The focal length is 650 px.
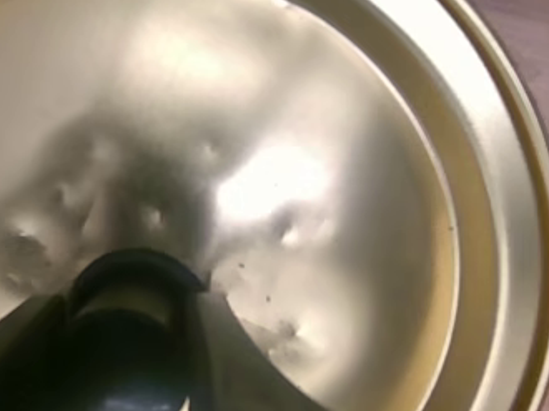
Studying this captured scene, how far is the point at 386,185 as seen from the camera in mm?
146

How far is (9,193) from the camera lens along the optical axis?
0.14m

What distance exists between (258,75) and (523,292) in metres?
0.07

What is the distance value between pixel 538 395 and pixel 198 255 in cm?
8.0

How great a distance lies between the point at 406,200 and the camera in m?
0.15

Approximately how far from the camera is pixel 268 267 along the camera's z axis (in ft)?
0.48

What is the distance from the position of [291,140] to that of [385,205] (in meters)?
0.03

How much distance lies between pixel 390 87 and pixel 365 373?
6.5 centimetres

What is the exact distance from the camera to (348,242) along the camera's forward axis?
0.15 meters

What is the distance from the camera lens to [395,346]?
15.3 cm

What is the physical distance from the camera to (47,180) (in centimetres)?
13.9

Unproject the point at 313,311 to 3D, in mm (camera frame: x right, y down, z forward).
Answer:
(8, 24, 149)

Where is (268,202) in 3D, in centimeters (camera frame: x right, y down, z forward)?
(-0.2, -0.1, 14.4)

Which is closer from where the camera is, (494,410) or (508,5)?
(494,410)

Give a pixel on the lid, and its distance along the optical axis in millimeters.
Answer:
(160, 57), 135 millimeters

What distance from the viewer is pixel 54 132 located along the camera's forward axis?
13.7 centimetres

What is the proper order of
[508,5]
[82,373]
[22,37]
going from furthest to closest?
[508,5], [22,37], [82,373]
